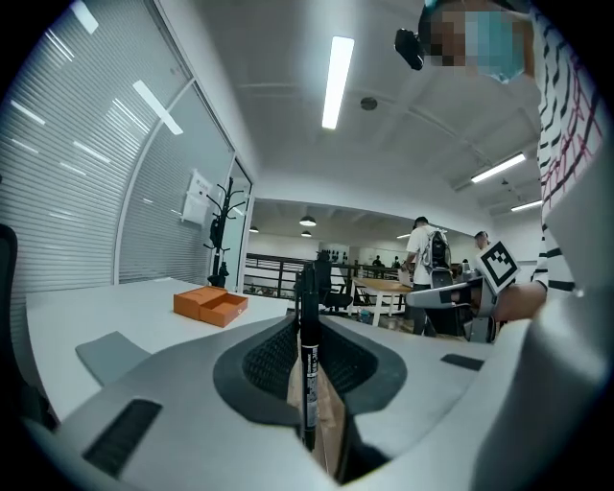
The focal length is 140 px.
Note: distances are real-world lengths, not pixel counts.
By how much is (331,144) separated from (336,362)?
12.373 ft

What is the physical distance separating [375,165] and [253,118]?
2.696m

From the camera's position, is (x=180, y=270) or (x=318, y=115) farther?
(x=318, y=115)

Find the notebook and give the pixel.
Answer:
(111, 353)

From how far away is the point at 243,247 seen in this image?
8.347 feet

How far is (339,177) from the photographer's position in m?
2.838

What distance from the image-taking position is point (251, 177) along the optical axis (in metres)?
2.456

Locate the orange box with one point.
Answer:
[210,306]

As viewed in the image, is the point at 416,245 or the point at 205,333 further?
the point at 416,245

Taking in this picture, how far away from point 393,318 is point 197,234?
346.5 cm

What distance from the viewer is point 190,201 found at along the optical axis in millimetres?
1100

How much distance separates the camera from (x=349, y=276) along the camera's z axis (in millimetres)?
2851

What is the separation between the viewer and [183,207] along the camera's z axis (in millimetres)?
1037

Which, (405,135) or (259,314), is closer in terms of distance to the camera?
(259,314)

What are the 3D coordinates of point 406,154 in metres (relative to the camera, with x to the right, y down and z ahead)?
(2.479, -2.236, 2.789)

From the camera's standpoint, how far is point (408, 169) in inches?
115.24

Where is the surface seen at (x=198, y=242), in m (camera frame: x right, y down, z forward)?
(-1.107, -0.039, 1.309)

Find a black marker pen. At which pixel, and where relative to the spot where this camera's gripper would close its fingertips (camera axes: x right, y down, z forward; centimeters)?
(310, 369), offset (-0.4, 4.0, -2.0)

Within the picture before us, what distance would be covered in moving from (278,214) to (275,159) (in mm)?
2105

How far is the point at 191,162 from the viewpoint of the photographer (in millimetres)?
1003
